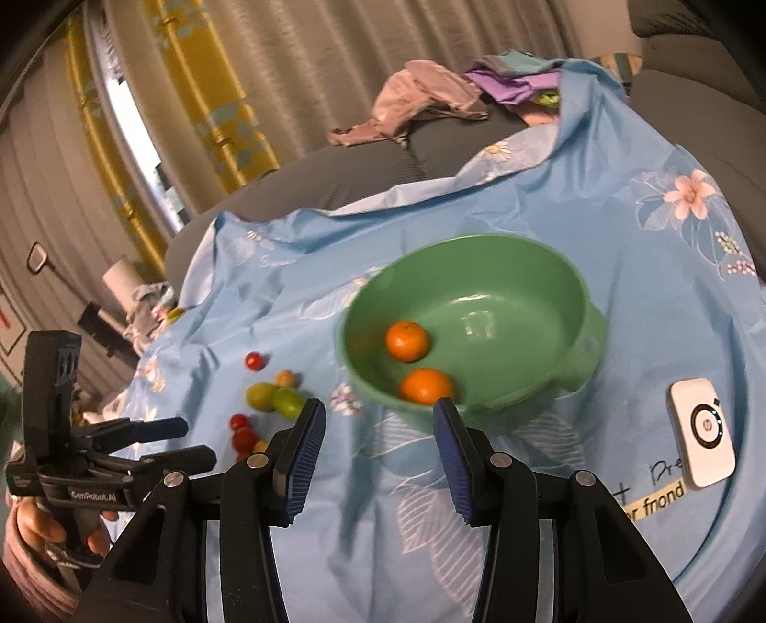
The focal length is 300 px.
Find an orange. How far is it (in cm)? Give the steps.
Location: (408, 342)
Edges: (391, 325), (422, 357)
Apparent size = √((422 - 391)² + (357 - 325)²) = 45 px
Physical size ≈ 4.3 cm
Distance from the camera = focal length · physical size / apparent size = 300 · 4.3 / 45 = 28.7 cm
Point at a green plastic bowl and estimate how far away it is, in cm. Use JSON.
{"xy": [517, 331], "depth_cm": 26.5}
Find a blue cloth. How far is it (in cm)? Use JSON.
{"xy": [378, 546], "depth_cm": 16.5}
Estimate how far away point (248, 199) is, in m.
0.615
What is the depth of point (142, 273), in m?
1.051
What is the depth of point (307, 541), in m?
0.180
